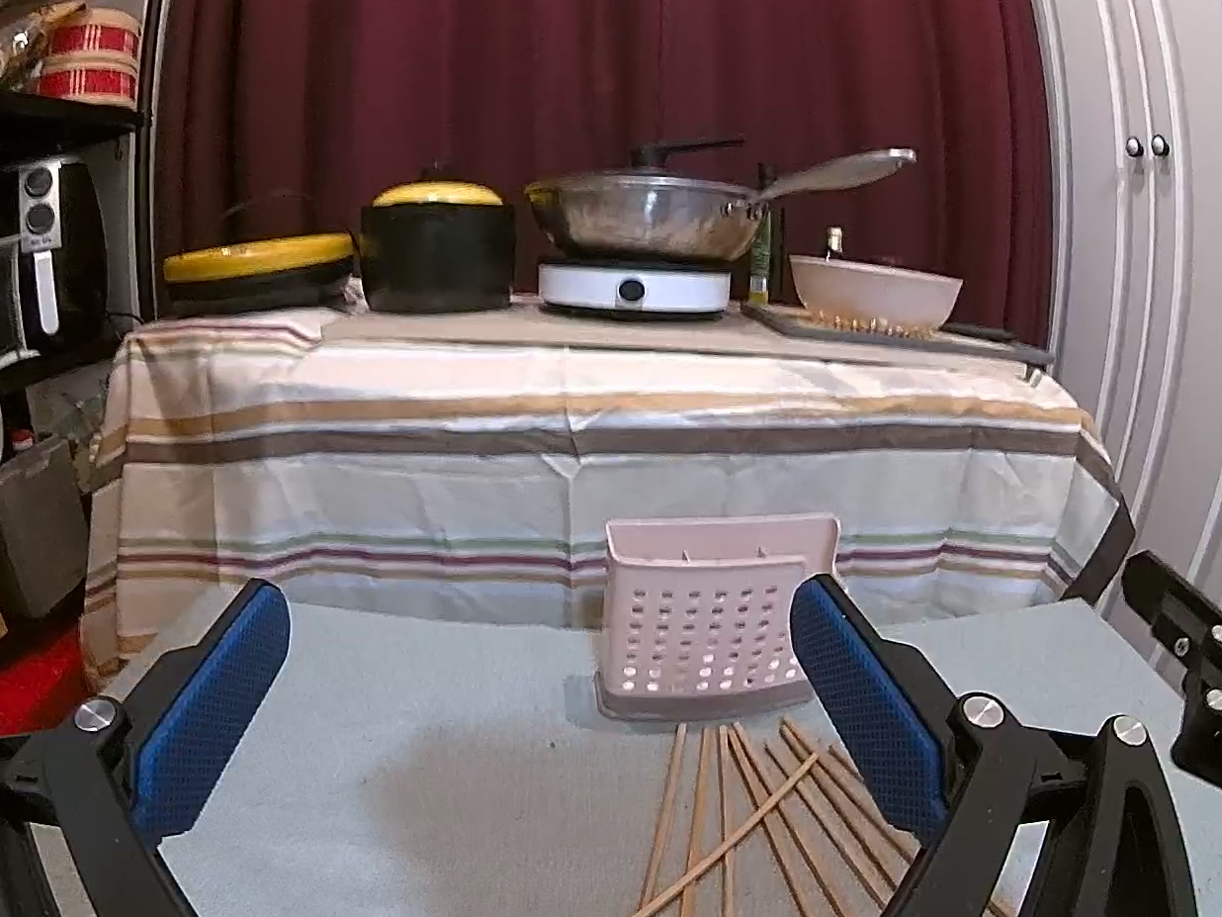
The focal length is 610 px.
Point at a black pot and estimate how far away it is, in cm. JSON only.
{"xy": [439, 250], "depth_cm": 74.9}
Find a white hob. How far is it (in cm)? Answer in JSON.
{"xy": [635, 285], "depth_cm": 67.3}
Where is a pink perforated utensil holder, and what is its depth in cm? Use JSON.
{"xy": [704, 631], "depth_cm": 40.7}
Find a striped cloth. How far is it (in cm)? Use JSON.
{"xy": [590, 448], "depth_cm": 60.2}
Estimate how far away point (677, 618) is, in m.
0.404
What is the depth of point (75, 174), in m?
0.707
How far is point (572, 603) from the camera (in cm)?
65.0
